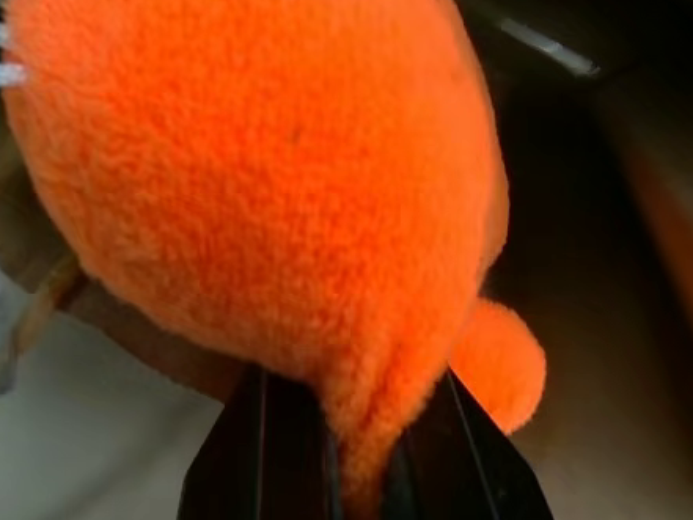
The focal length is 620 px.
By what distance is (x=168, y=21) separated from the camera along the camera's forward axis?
0.061 meters

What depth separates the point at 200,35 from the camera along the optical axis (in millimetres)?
61

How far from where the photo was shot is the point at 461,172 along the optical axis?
0.219 feet

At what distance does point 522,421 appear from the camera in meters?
0.107

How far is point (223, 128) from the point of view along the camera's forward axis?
61 millimetres

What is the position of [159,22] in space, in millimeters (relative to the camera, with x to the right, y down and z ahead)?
(-19, -24, 61)

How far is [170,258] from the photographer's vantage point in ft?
0.206

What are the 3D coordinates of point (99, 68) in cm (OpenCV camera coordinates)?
(-2.5, -1.9, 6.1)

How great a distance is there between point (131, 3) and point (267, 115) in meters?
0.018

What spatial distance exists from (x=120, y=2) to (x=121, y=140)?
0.047 ft

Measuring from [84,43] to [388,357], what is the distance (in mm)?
44

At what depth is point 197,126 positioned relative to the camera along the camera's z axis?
0.060 metres

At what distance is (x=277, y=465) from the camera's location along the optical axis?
0.059 meters

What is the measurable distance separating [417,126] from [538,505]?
40 millimetres

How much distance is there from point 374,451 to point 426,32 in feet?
0.147

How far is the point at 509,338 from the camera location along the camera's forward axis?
0.103 m

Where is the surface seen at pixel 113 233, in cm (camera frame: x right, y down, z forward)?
(-2.4, -0.3, 6.3)
